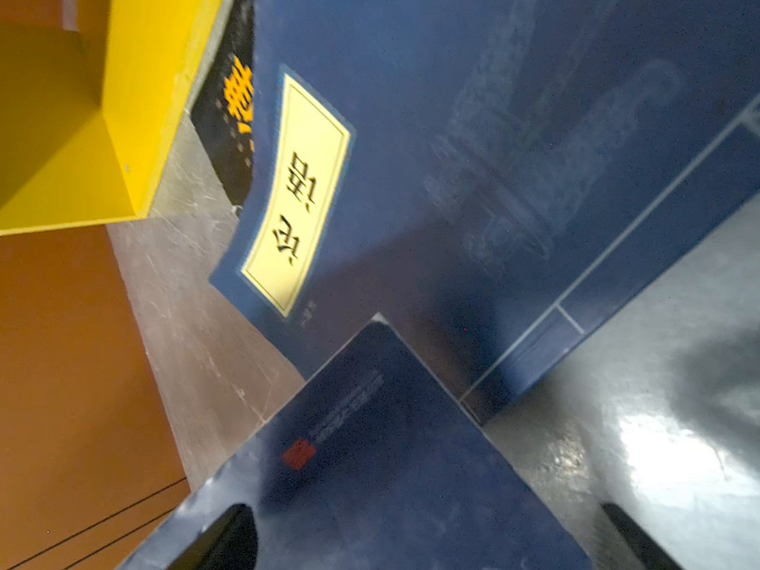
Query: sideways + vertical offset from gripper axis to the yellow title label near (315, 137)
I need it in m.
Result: left 0.03m and up 0.07m
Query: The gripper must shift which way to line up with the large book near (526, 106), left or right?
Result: right
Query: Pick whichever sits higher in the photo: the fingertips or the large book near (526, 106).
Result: the large book near (526, 106)
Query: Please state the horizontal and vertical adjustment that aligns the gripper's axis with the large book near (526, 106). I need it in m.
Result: right 0.02m and up 0.08m
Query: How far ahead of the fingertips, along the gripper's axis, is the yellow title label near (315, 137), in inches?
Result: 3in
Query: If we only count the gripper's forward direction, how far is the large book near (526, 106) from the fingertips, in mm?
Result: 34mm
